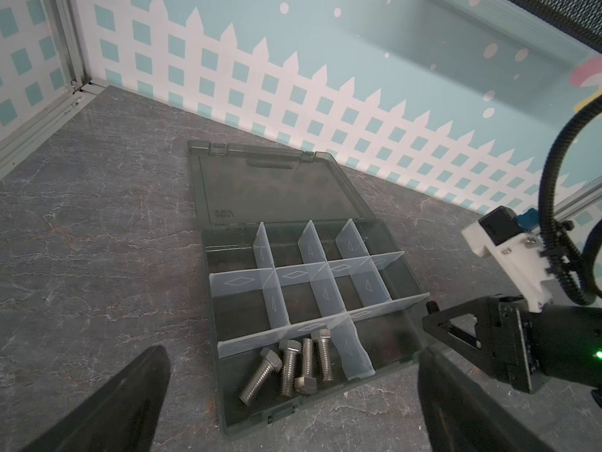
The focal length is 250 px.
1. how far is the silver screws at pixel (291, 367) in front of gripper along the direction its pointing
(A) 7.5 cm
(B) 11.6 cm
(B) 11.6 cm
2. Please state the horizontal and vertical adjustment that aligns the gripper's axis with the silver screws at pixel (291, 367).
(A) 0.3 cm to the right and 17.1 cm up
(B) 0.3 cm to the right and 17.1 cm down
(B) 0.3 cm to the right and 17.1 cm down
